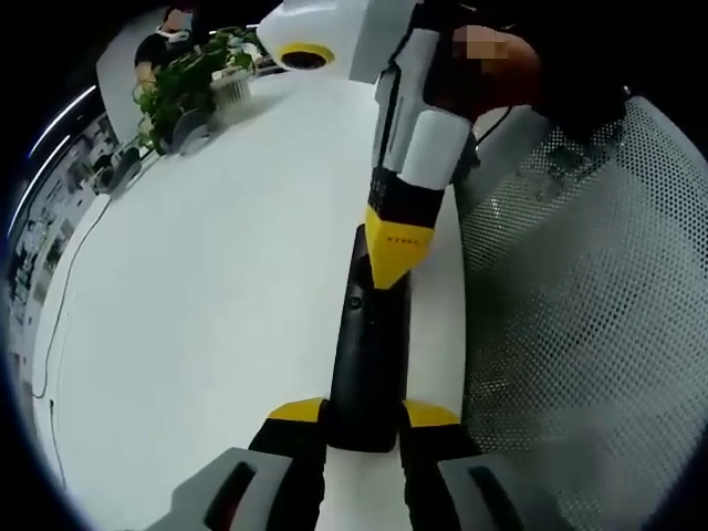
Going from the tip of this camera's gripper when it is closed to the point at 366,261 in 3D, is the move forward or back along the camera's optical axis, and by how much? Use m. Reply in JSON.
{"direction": "forward", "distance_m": 0.024}

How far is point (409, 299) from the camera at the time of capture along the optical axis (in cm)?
15.2

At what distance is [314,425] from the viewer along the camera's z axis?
0.078 metres

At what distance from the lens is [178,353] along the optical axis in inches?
5.16

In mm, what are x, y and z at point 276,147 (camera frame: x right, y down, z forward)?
(-125, -191, 270)

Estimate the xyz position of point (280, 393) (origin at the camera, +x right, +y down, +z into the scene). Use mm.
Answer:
(-51, 66, 123)

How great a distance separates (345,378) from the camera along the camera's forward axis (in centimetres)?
11.8

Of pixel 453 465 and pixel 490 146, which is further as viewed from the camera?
pixel 490 146

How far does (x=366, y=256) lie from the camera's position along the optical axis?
14.9 cm

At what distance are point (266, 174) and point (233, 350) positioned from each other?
20.0cm

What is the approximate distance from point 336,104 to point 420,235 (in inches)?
16.95

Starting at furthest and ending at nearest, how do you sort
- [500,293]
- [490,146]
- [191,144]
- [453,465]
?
[191,144] → [490,146] → [500,293] → [453,465]

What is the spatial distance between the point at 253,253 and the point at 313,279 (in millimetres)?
60

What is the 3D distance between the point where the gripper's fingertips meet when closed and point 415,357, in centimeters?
3.5

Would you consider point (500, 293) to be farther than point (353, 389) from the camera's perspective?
Yes

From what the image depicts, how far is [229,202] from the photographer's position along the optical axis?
21.1 cm

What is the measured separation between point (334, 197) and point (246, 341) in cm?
14.6

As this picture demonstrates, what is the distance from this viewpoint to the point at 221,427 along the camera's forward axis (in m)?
0.108

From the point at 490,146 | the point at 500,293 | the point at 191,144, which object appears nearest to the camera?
the point at 500,293

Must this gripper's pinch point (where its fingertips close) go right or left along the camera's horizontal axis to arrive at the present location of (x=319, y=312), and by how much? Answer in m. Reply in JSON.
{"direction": "left", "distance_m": 0.028}

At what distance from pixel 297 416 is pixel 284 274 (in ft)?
0.349

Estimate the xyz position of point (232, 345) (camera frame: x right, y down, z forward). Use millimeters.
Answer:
(-90, 42, 137)

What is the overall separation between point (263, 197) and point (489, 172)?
8.67 inches

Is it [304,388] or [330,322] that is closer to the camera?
[304,388]

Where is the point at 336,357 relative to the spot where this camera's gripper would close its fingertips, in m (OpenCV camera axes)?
(-0.014, -0.009, 0.002)

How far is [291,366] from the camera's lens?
0.132 metres

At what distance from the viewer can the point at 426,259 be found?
17.0cm
